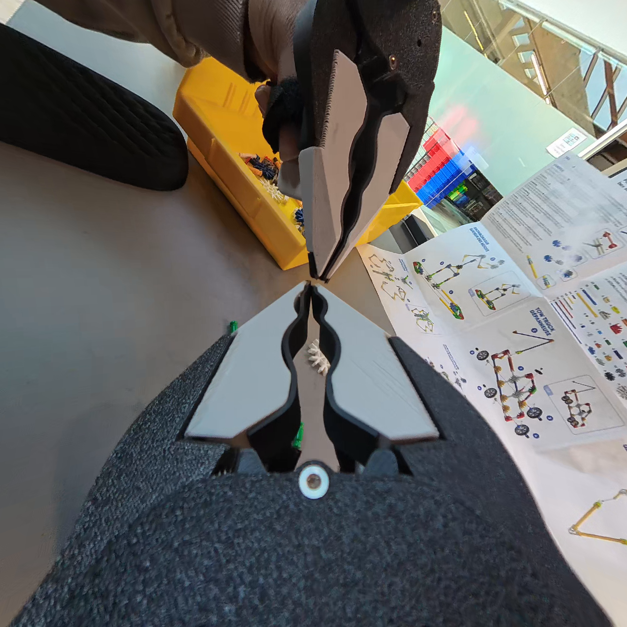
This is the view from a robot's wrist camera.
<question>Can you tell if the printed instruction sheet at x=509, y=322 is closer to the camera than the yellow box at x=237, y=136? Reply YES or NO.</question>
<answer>NO</answer>
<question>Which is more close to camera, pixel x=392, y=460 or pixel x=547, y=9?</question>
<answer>pixel x=392, y=460</answer>
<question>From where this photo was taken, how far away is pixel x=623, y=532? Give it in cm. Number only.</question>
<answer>30.2</answer>
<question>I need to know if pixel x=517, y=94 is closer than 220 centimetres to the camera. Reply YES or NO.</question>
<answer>NO</answer>
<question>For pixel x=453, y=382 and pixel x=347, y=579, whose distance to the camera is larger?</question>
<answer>pixel x=453, y=382</answer>
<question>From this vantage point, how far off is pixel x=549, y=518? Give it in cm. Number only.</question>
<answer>32.9</answer>
